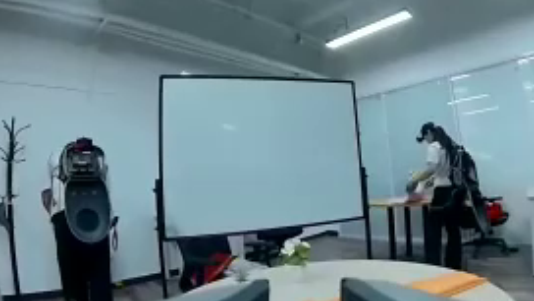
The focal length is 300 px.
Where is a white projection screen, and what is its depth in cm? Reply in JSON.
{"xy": [258, 154], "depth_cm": 165.5}
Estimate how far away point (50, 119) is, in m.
2.470
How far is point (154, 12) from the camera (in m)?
3.333
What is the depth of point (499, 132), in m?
3.462
